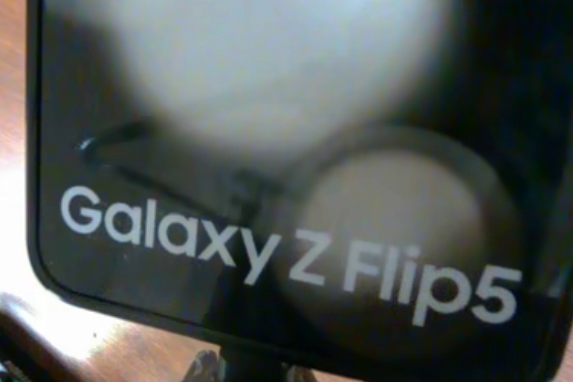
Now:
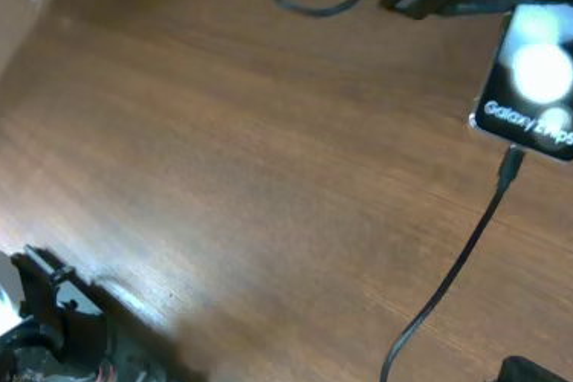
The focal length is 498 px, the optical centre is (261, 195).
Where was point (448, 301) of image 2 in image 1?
hidden
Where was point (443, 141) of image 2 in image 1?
hidden
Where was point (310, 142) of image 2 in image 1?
hidden
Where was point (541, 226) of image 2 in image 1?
out of view
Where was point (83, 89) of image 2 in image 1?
out of view
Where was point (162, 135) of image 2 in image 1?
hidden
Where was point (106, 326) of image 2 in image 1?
out of view
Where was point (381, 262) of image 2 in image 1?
hidden
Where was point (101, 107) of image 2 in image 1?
out of view
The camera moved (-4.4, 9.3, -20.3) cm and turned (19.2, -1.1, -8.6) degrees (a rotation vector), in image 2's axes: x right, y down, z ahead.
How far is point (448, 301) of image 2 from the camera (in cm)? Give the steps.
Match in image 1: hidden, so can't triangulate
Estimated depth ≈ 39.0 cm
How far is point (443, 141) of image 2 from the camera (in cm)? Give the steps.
Match in image 1: hidden, so can't triangulate
Estimated depth ≈ 44.2 cm
